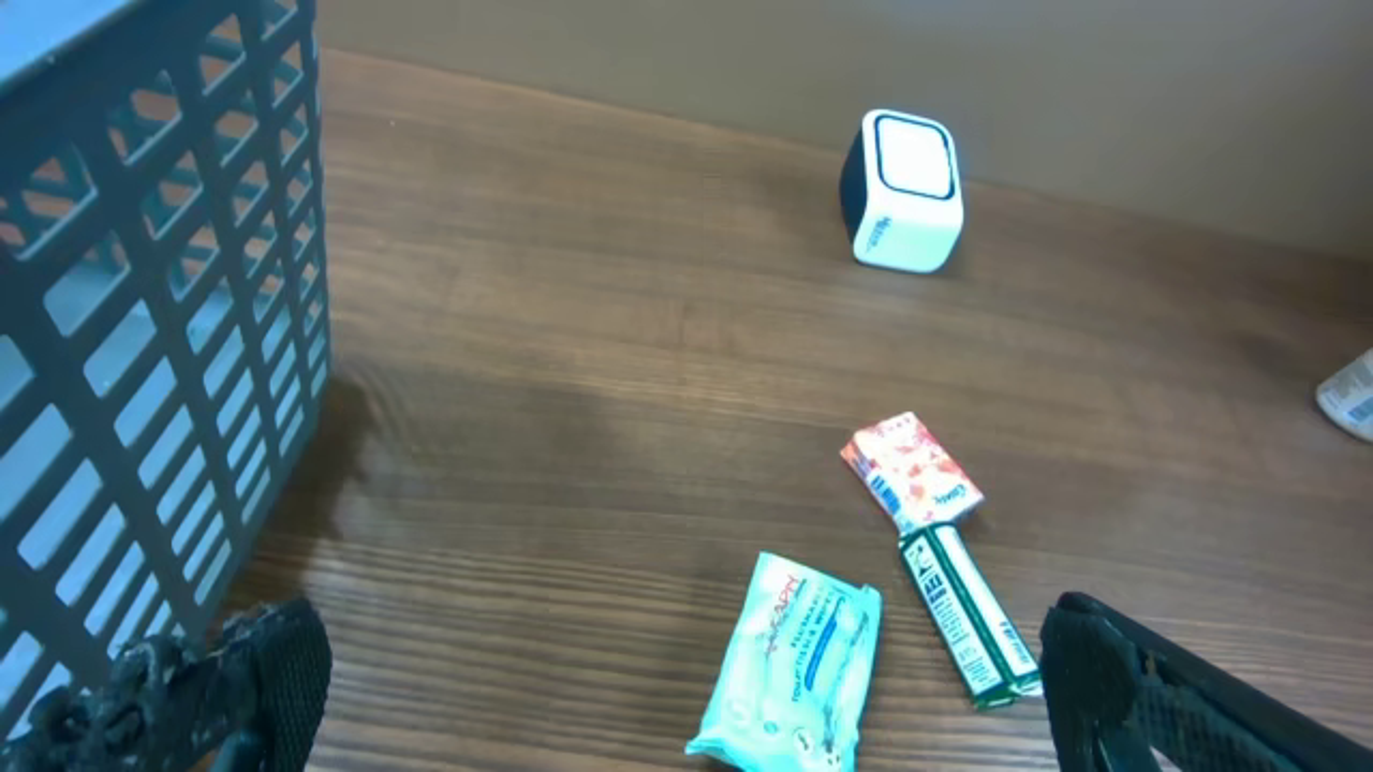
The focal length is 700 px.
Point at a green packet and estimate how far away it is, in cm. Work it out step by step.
Pixel: (994, 661)
Endpoints: (940, 631), (998, 603)
Size in the image = √((998 - 940)² + (631 - 603)²) = 64 px
Real size ≈ 3.4 cm
Distance = focal length × real size / size in the image = 700 × 3.4 / 64 = 37.2 cm
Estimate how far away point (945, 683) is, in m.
0.37
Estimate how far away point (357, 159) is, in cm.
55.3
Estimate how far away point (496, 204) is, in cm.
55.3
